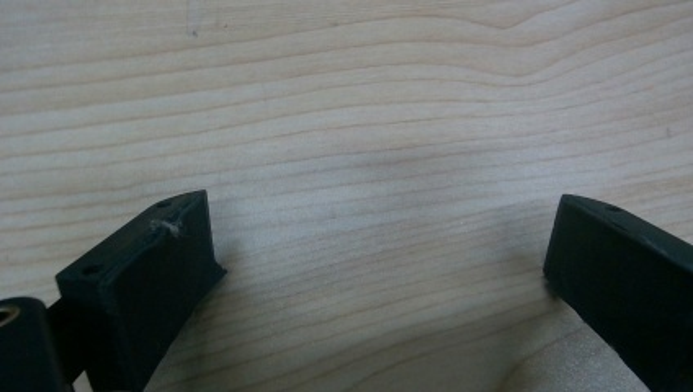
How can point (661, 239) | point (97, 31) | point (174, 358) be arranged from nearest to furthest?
point (661, 239)
point (174, 358)
point (97, 31)

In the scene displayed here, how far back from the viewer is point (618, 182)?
0.110m

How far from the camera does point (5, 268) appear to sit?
0.328 ft

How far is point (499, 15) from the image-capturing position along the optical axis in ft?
0.465

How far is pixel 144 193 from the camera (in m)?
0.110

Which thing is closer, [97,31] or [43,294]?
[43,294]

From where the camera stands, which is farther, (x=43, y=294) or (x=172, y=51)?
(x=172, y=51)

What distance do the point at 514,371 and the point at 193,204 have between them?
0.285 ft

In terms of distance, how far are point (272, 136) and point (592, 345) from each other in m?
0.109

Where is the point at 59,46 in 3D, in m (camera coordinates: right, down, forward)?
(-0.110, -0.058, 0.135)

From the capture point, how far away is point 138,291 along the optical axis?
0.061 m

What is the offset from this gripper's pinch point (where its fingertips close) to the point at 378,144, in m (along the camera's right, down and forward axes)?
(0.001, -0.024, 0.003)

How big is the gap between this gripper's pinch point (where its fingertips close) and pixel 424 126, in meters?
0.036

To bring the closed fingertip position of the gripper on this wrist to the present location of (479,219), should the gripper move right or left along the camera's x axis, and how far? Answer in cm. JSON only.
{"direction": "right", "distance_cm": 3.0}

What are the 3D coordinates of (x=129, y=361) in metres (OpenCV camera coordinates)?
(-0.037, 0.028, 0.060)

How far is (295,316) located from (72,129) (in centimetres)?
9.9

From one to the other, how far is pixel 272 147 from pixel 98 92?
6.8cm

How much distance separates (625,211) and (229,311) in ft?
0.315

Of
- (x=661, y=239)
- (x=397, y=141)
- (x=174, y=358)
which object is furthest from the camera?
(x=397, y=141)

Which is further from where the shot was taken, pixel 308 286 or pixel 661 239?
pixel 308 286

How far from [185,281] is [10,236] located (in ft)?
0.235

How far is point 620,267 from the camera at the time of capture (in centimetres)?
6.7

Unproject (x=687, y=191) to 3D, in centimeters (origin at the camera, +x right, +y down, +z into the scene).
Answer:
(10.4, -0.1, 10.8)

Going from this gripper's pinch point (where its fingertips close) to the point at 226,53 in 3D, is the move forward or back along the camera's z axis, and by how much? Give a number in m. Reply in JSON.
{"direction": "forward", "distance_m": 0.020}

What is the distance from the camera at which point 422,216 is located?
0.106 m

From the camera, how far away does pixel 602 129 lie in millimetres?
118

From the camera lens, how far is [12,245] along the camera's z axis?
4.05 inches
